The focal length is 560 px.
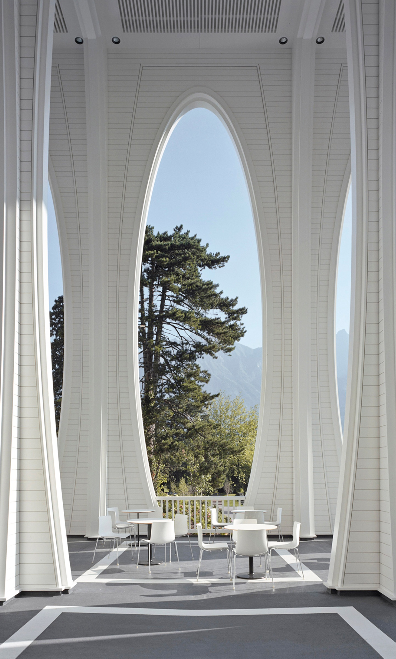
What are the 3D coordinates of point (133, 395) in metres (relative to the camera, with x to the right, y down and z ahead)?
(-1.15, 1.17, 9.83)

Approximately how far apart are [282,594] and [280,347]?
5132mm

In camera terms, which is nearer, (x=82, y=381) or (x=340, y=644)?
(x=340, y=644)

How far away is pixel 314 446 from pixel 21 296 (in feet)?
19.8

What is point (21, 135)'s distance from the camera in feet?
18.7

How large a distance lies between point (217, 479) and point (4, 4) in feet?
71.6

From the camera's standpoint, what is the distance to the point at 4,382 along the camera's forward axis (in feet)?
17.6

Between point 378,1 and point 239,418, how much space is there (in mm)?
25738

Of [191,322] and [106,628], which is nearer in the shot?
[106,628]

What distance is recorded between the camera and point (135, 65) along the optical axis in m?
9.84

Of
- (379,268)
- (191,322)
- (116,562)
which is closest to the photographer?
(379,268)

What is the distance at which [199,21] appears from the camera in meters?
8.96

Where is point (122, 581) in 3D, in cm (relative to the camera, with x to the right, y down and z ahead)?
(-84, 280, 619)

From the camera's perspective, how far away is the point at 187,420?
21536 mm

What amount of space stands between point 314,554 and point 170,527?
2239 millimetres

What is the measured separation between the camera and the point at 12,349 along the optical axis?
17.8 feet

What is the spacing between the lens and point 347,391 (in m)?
5.51

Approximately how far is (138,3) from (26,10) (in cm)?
354

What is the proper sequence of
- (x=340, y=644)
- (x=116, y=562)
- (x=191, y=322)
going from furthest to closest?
1. (x=191, y=322)
2. (x=116, y=562)
3. (x=340, y=644)

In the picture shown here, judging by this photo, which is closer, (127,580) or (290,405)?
(127,580)

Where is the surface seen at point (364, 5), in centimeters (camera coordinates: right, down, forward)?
(171, -332, 567)

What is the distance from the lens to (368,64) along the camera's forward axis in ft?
18.6

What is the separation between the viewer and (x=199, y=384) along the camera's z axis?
79.7ft
